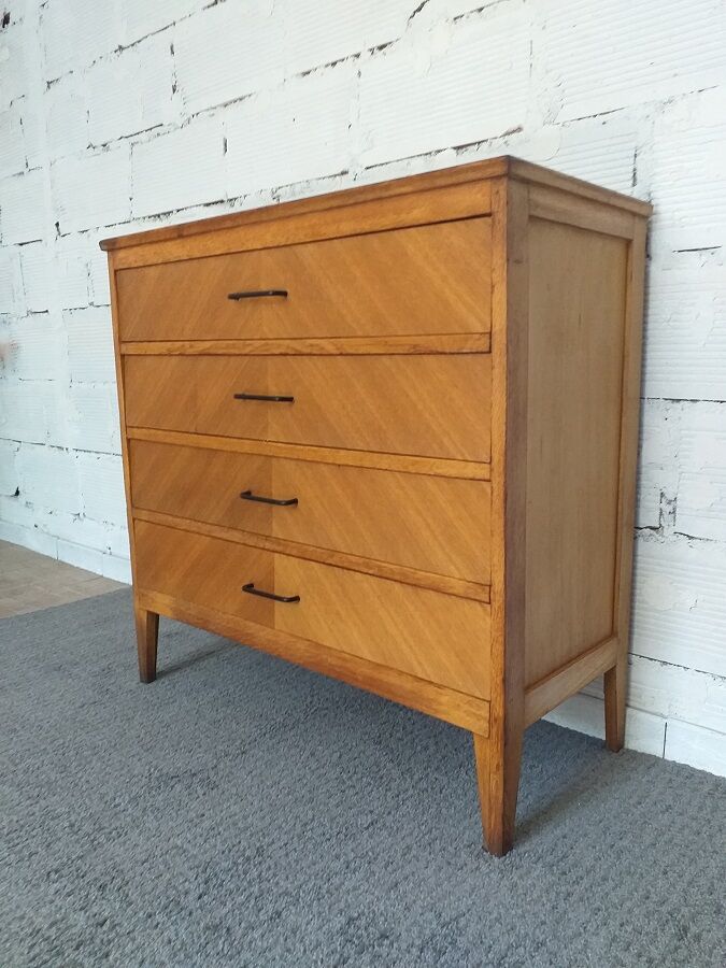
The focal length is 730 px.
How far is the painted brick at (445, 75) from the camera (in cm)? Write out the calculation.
Endpoints: (360, 82), (531, 82)
Physical span ≈ 32.6 cm
Span in pixels = 531 − 360 = 171 px
Depth = focal length × physical span / span in pixels = 730 × 32.6 / 171 = 139.2 cm
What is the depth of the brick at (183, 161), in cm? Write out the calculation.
Endpoints: (197, 119), (197, 206)
Physical span ≈ 22.4 cm
Span in pixels = 206 − 119 = 87 px
Depth = focal length × physical span / span in pixels = 730 × 22.4 / 87 = 188.0 cm
